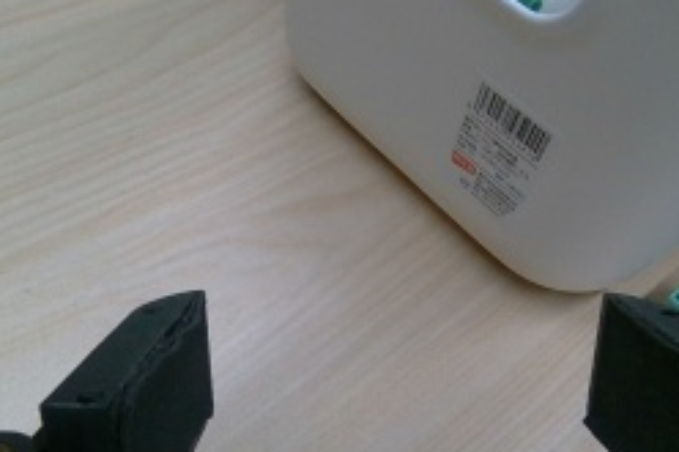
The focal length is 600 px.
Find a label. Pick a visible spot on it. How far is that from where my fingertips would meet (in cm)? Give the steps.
Where the fingertips would meet: pixel (403, 343), depth: about 11.4 cm
Label: pixel (499, 146), depth: about 16.3 cm
Ahead = object depth - fingertip depth = 16.3 - 11.4 = 4.9 cm
Right of the fingertips: about 3.1 cm
Down from the fingertips: about -5.1 cm
Total distance = sqrt(ahead^2 + right^2 + down^2) = sqrt(4.9^2 + 3.1^2 + (-5.1)^2) = 7.7 cm
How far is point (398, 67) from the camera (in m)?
0.179
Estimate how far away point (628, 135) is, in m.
0.138
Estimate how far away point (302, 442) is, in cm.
16.6
